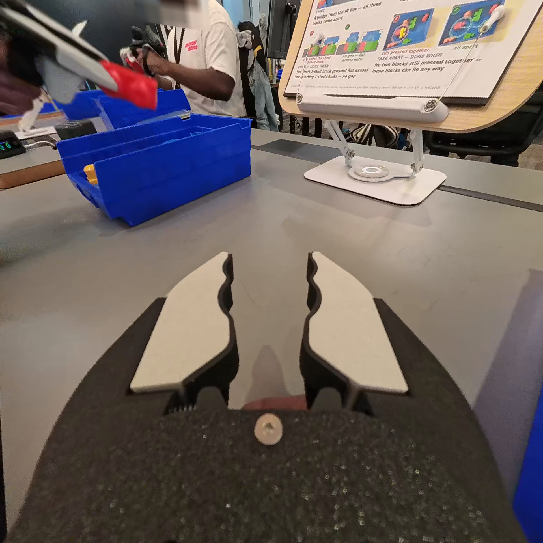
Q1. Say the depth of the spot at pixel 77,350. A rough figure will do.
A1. 8 inches or so.

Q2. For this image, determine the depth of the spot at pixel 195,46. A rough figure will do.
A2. Somewhere near 41 inches.

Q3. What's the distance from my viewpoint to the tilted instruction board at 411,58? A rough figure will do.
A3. I'd estimate 11 inches.

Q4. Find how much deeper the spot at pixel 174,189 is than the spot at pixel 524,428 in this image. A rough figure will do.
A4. About 9 inches.

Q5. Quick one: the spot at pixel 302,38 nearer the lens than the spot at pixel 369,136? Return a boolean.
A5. true

